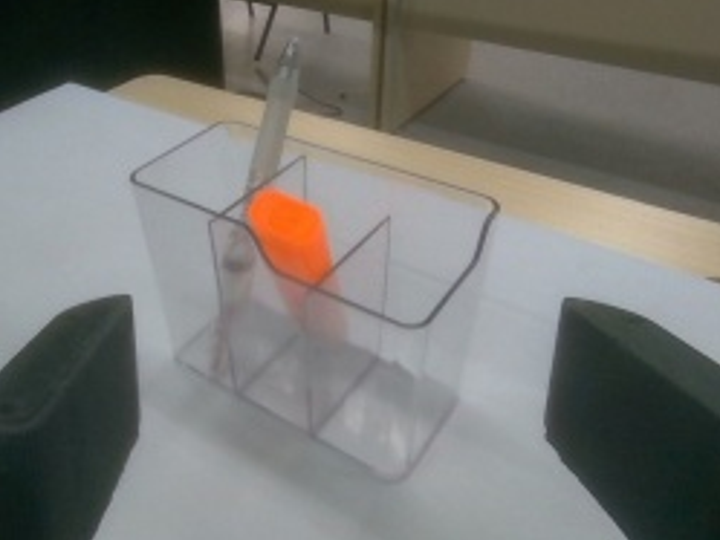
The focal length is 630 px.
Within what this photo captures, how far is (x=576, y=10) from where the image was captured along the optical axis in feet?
5.00

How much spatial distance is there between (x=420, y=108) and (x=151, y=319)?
6.229 ft

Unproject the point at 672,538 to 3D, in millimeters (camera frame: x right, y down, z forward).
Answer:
(37, 32, 78)

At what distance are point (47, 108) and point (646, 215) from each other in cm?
47.8

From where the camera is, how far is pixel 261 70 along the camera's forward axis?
2.29m

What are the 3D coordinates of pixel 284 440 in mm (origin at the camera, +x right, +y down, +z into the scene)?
(-33, 73, 266)

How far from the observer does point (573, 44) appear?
1569mm

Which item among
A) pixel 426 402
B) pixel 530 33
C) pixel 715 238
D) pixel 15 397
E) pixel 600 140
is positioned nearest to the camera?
pixel 15 397

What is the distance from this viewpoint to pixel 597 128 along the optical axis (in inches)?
80.70

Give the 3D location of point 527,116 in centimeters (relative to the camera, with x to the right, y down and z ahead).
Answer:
(52.7, -48.8, 210.0)

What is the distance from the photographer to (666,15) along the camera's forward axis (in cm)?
145.2

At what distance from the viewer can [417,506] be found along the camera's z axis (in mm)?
244

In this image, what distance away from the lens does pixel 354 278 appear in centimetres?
24.5

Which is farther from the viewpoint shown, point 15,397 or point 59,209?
point 59,209

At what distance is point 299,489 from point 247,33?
103.06 inches

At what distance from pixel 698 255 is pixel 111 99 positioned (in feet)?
1.53

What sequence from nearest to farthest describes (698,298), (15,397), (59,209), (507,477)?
(15,397) < (507,477) < (698,298) < (59,209)

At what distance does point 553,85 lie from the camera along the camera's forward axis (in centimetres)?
230.4

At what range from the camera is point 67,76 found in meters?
1.25

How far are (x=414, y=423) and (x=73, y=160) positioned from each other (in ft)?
1.14

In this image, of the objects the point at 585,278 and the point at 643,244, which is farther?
the point at 643,244

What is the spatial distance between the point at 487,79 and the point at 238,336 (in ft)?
7.37

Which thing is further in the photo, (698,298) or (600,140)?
(600,140)
